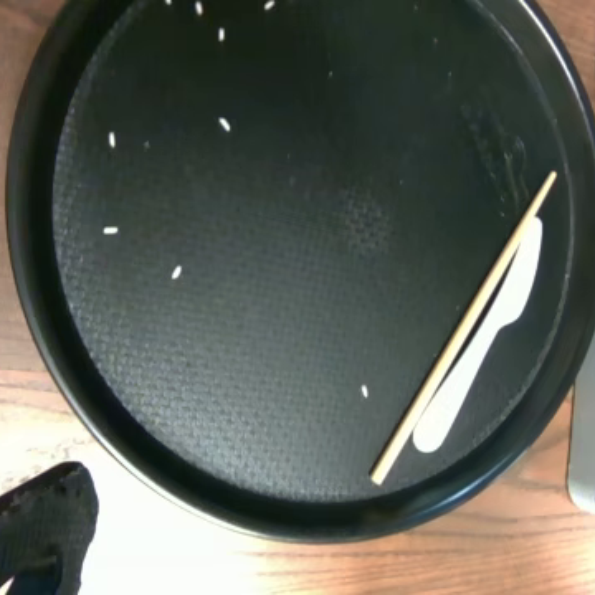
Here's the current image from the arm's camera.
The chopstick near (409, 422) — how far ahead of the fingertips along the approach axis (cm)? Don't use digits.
Nineteen centimetres

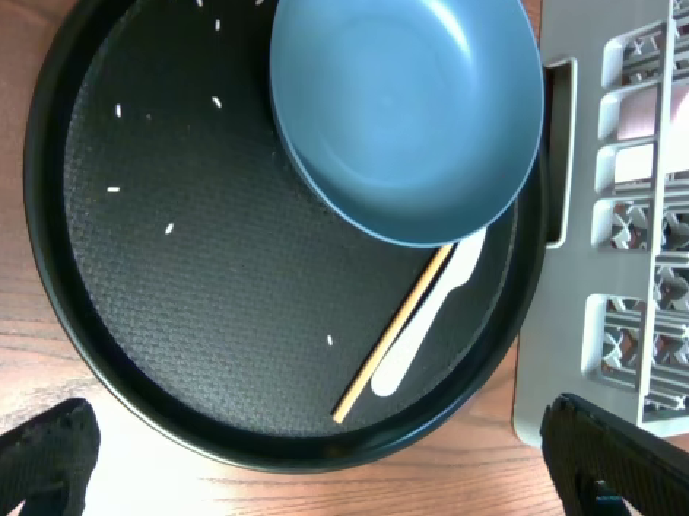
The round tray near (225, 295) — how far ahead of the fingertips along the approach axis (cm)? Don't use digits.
Eighteen centimetres

